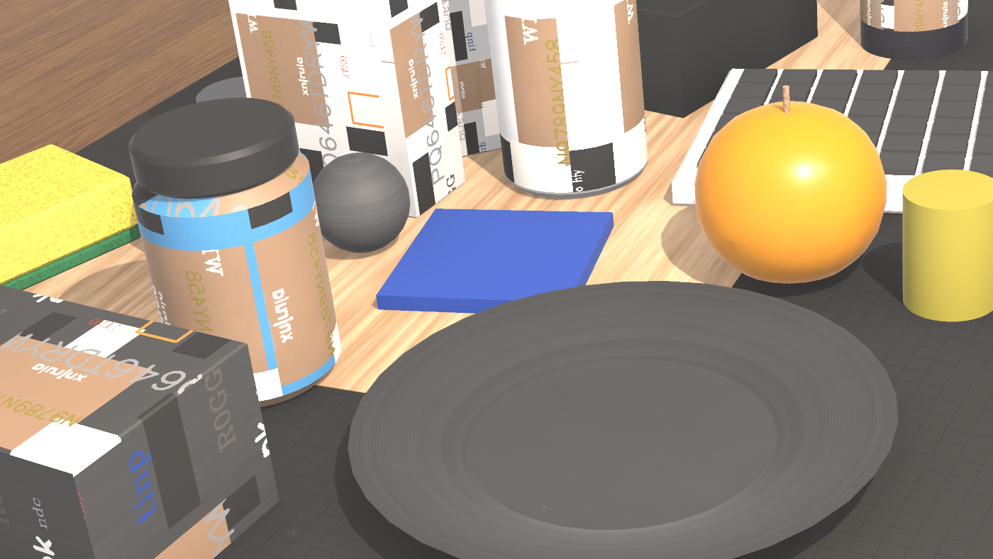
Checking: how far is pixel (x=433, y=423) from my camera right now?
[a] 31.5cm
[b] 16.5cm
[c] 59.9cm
c

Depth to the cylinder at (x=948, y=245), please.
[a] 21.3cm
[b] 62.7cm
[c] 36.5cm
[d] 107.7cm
b

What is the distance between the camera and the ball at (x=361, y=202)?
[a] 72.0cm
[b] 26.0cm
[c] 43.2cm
a

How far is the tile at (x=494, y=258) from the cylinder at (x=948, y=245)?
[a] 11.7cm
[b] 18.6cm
b

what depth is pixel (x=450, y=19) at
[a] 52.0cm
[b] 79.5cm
b

